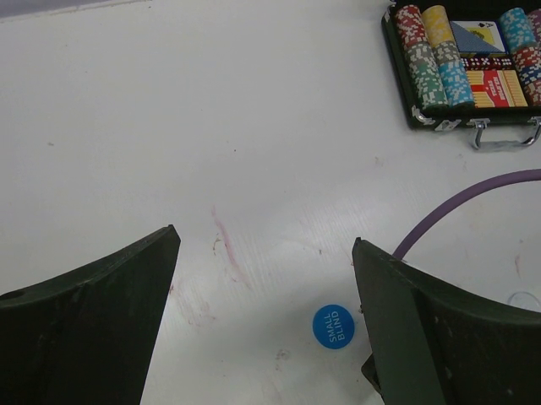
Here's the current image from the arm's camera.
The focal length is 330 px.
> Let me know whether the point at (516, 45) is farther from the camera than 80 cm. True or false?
false
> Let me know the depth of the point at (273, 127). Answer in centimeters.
Close to 45.8 cm.
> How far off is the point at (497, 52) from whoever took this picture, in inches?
I'd estimate 20.6 in.
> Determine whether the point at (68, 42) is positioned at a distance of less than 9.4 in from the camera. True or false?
false
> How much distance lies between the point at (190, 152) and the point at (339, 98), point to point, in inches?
They're about 9.1 in apart.
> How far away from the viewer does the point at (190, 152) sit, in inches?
Its depth is about 17.0 in.
